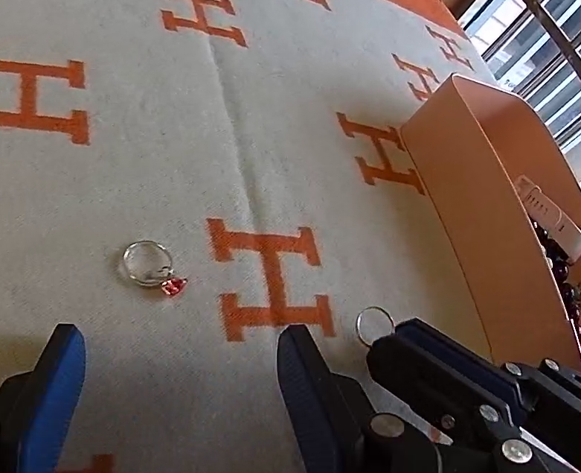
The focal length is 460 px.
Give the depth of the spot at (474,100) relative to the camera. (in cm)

It's about 27.1 cm away.

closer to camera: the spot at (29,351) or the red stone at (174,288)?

That would be the spot at (29,351).

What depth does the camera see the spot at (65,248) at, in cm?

The camera is 12.9 cm from the spot at (65,248).

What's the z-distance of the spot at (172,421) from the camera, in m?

That's 0.124 m.

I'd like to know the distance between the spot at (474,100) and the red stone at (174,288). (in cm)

Roughly 22.9 cm.

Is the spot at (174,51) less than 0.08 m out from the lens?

No.

